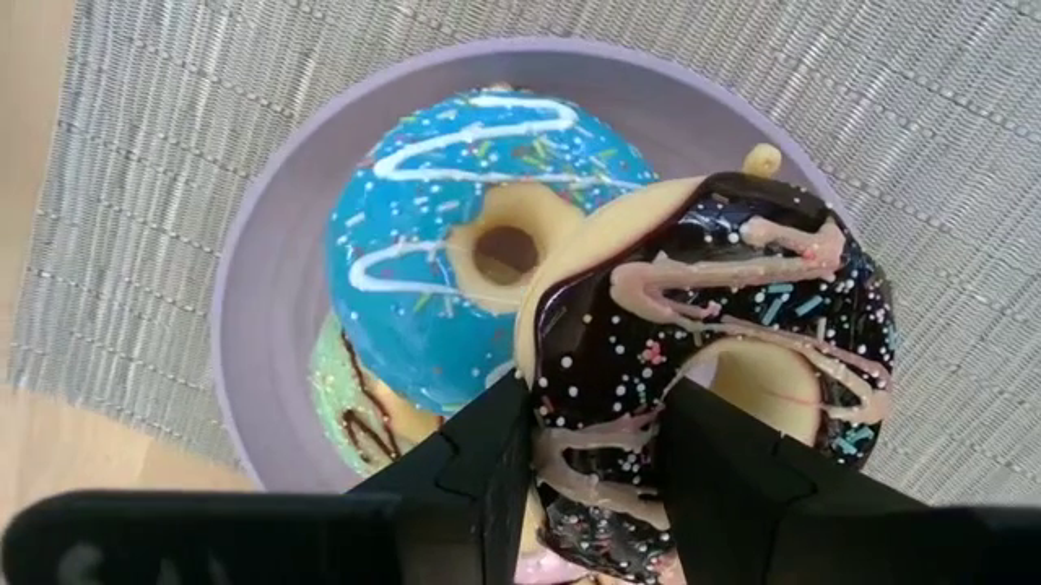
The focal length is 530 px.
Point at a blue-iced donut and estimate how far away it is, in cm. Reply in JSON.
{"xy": [493, 168], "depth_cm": 11.4}
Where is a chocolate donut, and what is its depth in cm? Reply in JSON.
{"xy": [718, 283], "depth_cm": 8.2}
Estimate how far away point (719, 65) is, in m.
0.144
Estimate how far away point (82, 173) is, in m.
0.173
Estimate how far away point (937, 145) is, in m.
0.148
